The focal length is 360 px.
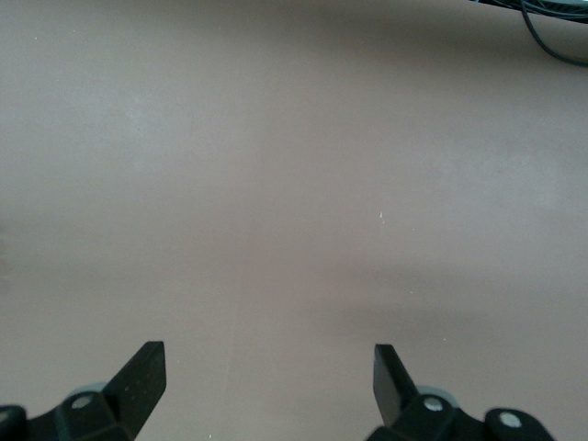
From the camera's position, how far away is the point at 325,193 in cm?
56.1

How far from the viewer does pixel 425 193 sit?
566 millimetres

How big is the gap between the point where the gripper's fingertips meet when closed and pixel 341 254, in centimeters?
41.6

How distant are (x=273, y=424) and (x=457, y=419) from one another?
0.58m

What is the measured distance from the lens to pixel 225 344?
58.1cm

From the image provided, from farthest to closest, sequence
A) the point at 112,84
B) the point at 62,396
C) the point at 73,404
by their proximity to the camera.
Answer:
the point at 62,396 > the point at 112,84 > the point at 73,404

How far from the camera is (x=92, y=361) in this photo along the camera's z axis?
0.58 m

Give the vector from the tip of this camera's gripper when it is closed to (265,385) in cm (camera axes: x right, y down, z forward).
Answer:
(-4.0, 21.3, 42.7)

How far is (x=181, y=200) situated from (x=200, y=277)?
0.13 m

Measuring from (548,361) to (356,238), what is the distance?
1.305 ft

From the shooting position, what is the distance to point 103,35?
0.53 m

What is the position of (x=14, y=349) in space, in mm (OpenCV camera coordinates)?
(-456, 206, 570)

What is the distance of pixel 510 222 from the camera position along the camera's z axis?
1.889 ft

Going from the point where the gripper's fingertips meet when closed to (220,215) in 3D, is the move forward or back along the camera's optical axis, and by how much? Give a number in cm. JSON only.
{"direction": "forward", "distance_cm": 39.5}

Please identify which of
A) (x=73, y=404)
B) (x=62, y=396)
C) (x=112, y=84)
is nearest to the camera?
(x=73, y=404)

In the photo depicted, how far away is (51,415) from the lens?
0.10 m

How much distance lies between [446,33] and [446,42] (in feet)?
0.04

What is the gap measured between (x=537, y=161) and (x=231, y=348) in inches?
22.90

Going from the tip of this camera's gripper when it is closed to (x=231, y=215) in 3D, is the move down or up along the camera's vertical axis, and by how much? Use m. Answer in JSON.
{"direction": "up", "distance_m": 0.070}

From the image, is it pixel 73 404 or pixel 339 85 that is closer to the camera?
pixel 73 404

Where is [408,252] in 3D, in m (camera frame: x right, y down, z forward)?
(0.181, 0.049, 0.575)

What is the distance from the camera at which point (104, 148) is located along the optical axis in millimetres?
542

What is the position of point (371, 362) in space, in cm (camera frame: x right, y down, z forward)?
(12.6, 23.5, 59.2)

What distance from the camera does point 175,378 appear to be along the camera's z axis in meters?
0.58

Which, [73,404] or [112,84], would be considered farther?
[112,84]

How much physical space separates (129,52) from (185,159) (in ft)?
0.58
